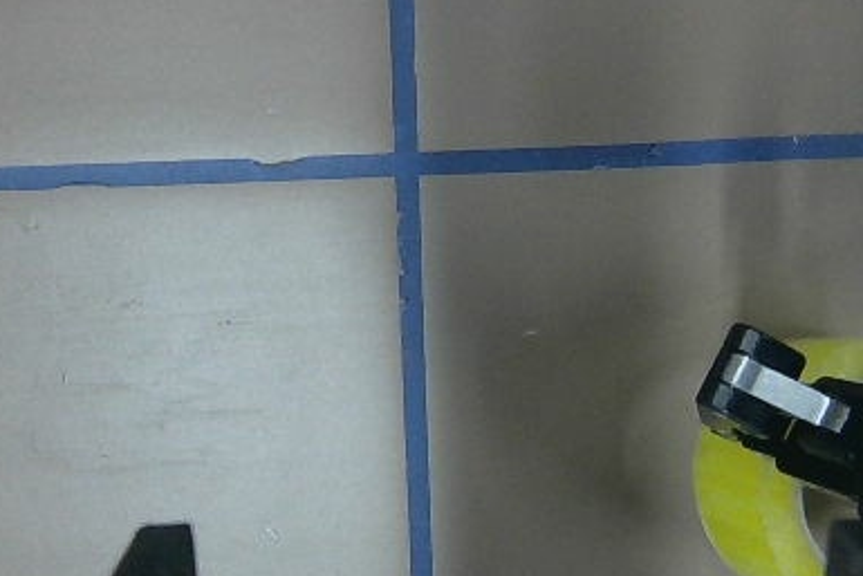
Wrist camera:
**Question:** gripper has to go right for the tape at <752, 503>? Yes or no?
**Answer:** yes

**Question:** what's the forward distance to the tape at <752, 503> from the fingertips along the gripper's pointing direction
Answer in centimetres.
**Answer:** ~22.3 centimetres

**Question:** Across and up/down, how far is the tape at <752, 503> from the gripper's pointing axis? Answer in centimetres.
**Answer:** right by 10.3 centimetres; down by 8.8 centimetres

